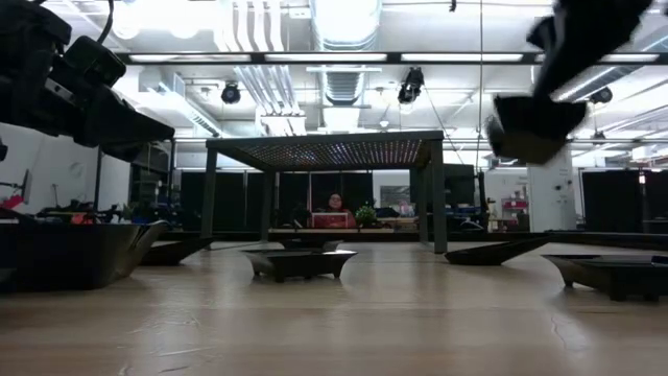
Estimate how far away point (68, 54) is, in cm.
37.2
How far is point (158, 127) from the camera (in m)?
0.380
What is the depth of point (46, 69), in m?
0.299
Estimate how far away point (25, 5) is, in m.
0.370
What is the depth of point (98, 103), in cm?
35.7
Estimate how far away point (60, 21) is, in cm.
39.3
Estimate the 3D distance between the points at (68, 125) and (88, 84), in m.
0.055
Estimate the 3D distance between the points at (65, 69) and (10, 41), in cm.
10.4
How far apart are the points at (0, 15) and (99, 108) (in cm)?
17.6
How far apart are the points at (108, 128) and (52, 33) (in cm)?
14.0
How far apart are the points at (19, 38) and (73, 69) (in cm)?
10.9
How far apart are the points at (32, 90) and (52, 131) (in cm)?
9.8
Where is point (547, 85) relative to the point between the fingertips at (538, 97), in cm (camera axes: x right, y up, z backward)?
0.2, 0.9, 1.1
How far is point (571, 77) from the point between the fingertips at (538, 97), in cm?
3.0
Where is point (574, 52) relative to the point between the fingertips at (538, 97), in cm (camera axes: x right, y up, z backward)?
1.8, 3.4, 2.4
